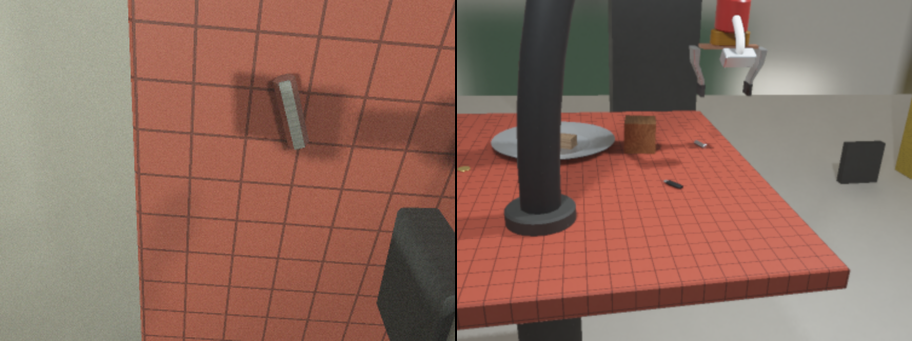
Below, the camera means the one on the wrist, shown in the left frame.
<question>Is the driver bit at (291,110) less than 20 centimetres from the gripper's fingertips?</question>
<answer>Yes.</answer>
